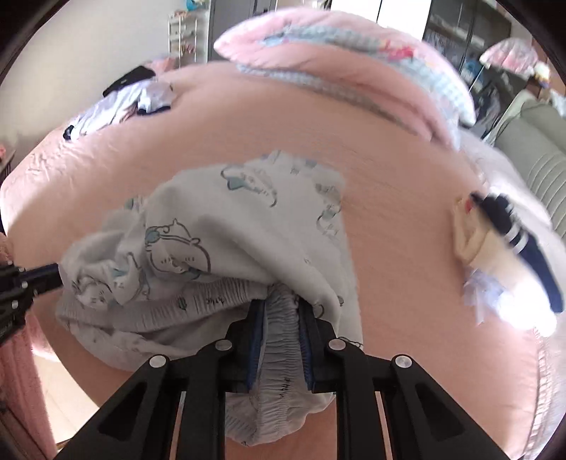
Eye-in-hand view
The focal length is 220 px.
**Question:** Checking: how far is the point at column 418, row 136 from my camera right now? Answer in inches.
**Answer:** 21.0 inches

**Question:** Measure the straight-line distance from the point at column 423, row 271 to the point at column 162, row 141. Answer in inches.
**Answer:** 17.0 inches

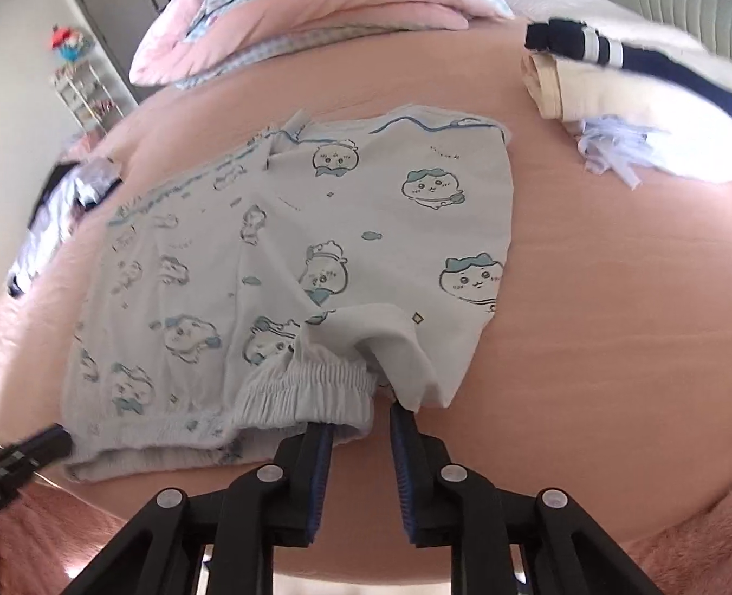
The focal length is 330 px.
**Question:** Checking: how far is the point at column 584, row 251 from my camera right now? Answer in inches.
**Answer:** 7.1 inches

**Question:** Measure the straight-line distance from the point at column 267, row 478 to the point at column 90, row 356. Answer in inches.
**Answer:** 10.6 inches

